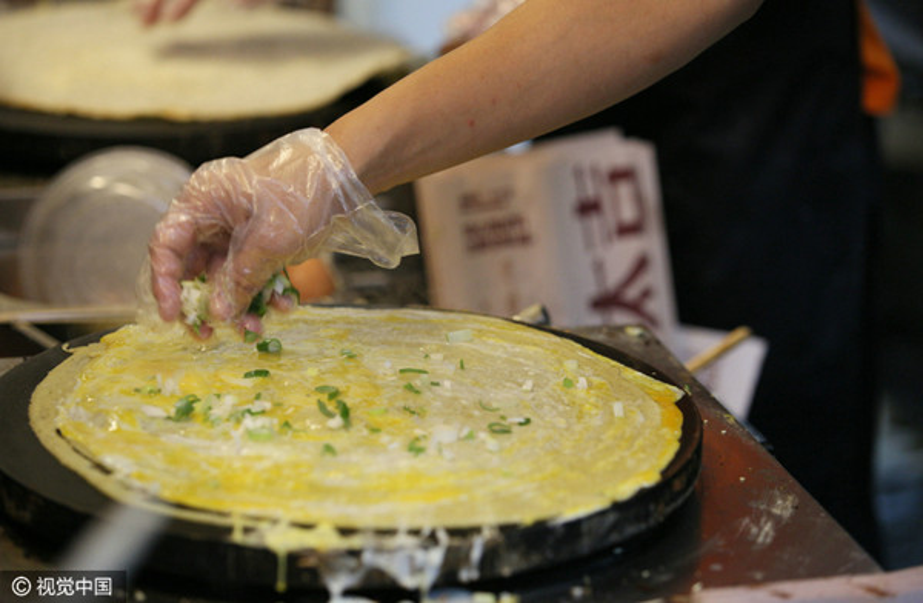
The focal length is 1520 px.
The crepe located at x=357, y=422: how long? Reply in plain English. Along its longest axis, the crepe located at x=357, y=422 measures 0.375 meters.
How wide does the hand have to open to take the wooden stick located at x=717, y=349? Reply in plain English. The real width of the wooden stick located at x=717, y=349 is roughly 0.008 meters.
